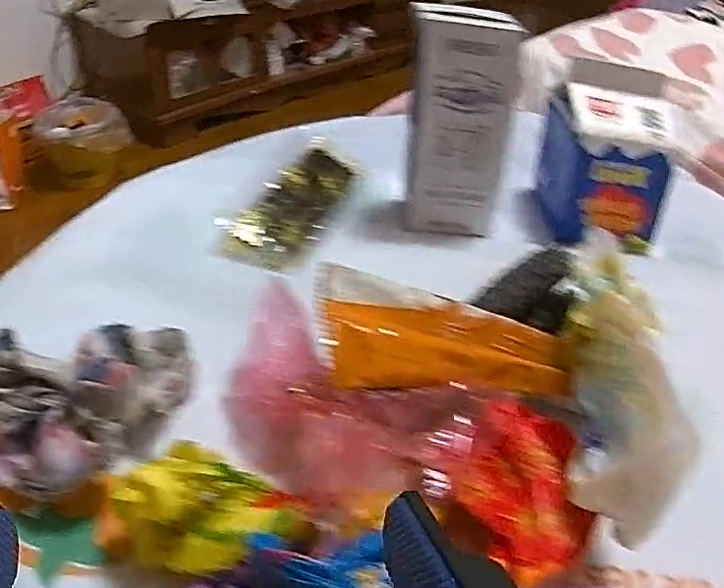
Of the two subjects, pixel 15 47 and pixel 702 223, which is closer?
pixel 702 223

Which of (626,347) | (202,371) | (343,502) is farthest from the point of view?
(202,371)

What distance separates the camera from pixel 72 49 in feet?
5.95

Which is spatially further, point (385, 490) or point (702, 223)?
point (702, 223)

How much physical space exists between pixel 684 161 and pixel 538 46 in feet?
1.01

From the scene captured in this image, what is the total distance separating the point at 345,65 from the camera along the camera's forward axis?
2.19 meters

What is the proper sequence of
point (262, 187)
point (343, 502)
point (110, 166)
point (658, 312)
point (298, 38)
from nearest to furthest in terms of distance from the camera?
1. point (343, 502)
2. point (658, 312)
3. point (262, 187)
4. point (110, 166)
5. point (298, 38)

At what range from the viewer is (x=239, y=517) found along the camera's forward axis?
18.1cm

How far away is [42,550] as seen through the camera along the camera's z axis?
0.18 meters

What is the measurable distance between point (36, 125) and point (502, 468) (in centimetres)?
168.3

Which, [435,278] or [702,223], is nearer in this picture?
[435,278]

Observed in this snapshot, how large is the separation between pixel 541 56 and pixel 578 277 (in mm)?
795

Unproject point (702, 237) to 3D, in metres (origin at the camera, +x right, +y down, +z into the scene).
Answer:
(0.253, -0.045, 0.392)

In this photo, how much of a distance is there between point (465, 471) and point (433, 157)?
0.20 metres

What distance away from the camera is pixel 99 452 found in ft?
0.62

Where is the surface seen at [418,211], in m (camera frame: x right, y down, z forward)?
(0.035, -0.049, 0.361)

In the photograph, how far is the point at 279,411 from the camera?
0.21 metres

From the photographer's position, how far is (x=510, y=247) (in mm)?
364

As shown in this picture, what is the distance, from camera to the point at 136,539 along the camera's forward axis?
17.9cm

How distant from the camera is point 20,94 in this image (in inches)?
61.30

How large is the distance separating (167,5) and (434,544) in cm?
171.8

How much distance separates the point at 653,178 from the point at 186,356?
29.6 centimetres

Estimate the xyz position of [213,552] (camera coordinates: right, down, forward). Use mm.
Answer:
(-44, 81, 175)
